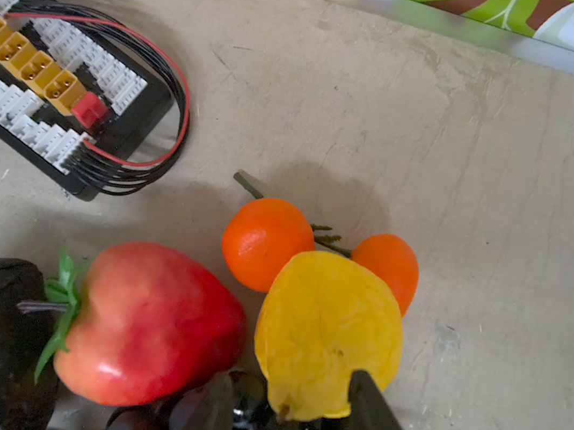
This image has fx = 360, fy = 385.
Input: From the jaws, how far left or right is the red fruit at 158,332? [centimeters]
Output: That's 4.9 centimeters to the left.
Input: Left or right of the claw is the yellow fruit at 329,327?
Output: For the yellow fruit at 329,327, it's right.
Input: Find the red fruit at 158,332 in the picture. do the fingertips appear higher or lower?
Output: The fingertips are lower in the picture.
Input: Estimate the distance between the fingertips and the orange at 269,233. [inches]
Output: 2.9 inches in a straight line.
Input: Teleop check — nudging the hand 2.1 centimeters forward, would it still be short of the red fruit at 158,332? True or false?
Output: true
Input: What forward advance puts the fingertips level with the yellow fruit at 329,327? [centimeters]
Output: I'd say 3.0 centimeters.
